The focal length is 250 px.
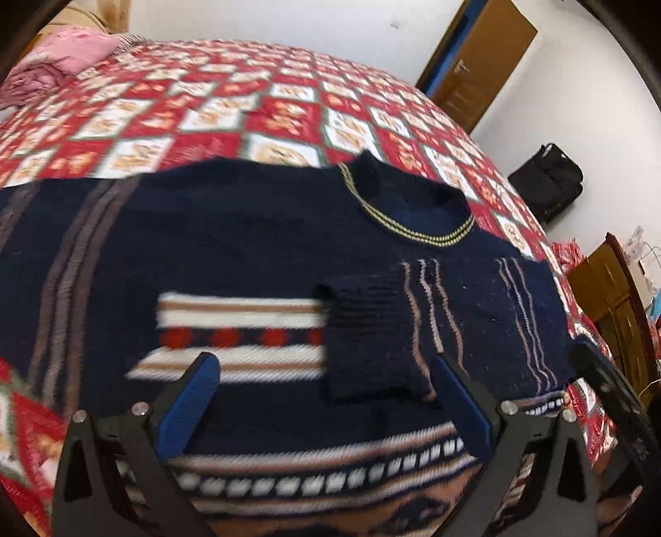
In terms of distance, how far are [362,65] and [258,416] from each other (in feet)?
4.54

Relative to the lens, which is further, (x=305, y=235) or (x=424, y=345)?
(x=305, y=235)

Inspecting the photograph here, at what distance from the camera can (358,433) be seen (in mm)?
121

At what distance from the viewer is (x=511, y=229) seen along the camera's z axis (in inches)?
13.49

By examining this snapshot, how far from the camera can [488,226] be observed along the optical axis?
1.021ft

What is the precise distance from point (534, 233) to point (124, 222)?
66.1cm

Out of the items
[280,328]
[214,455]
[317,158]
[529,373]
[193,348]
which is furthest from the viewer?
[317,158]

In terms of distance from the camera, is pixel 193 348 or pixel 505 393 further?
pixel 505 393

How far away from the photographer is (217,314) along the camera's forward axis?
0.414ft

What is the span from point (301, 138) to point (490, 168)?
21.70 inches

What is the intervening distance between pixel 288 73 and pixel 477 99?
2.07 meters

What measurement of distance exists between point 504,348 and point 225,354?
0.686 feet

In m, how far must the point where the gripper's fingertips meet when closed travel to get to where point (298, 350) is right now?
0.01

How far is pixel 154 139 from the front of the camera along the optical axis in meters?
0.21

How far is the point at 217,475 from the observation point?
0.290ft

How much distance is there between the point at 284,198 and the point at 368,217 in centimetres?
7.0

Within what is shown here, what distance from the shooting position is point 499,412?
6.1cm

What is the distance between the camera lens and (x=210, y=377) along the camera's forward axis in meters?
0.10

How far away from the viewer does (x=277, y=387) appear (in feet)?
0.40

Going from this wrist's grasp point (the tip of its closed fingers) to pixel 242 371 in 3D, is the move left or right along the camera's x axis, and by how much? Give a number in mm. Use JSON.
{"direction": "left", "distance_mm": 41}

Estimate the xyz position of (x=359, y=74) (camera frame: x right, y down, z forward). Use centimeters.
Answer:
(12.9, -73.7, 66.9)

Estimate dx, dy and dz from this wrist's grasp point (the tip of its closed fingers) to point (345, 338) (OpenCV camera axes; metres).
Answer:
(0.013, -0.003, 0.011)

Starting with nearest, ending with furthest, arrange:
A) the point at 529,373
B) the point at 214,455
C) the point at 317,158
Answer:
1. the point at 214,455
2. the point at 529,373
3. the point at 317,158

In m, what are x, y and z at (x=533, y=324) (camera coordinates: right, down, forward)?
(0.222, 0.045, 0.197)

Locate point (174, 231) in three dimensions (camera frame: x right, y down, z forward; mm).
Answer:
(-96, -33, 141)

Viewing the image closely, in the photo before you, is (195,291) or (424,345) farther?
(424,345)

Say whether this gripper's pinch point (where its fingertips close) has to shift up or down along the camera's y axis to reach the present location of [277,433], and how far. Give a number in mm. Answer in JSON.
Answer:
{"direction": "down", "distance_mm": 41}
